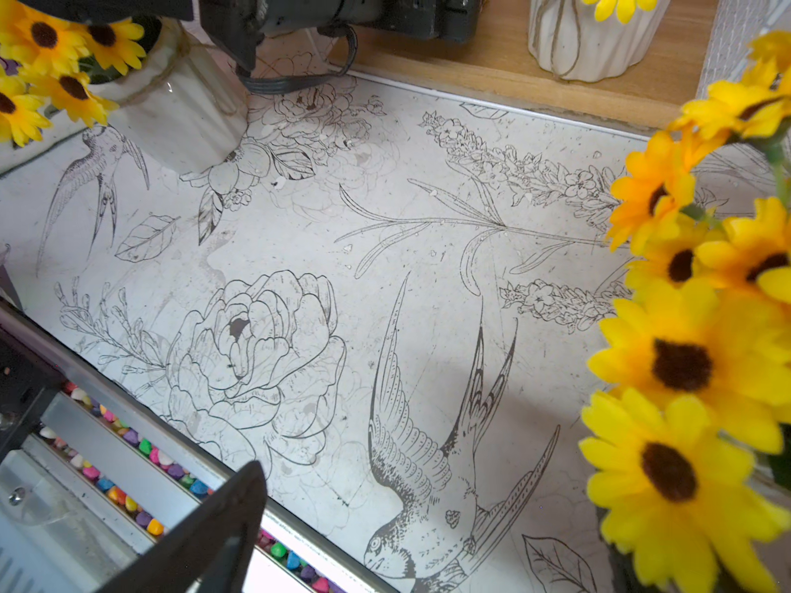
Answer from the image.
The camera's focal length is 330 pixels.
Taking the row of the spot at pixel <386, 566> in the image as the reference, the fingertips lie above it.
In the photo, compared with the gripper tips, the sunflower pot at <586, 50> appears higher.
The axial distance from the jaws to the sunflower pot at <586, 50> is 20.9 cm.
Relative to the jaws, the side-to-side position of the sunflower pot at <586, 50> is 10.6 cm to the right.
